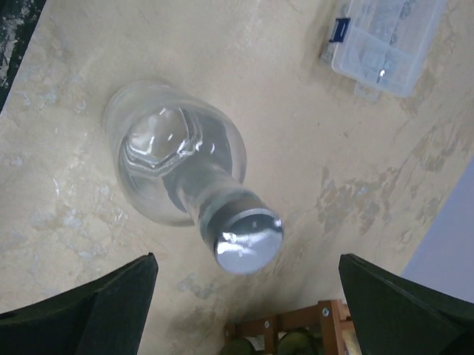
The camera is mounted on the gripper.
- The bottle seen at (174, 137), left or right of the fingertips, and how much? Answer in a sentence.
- The TCP must translate sideways to align with the bottle seen at (174, 137), by 4.5 centimeters left.
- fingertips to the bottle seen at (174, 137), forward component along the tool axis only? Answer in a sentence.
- Only counting the approach direction, the bottle seen at (174, 137) is forward of the fingertip plane by 8.1 centimeters.
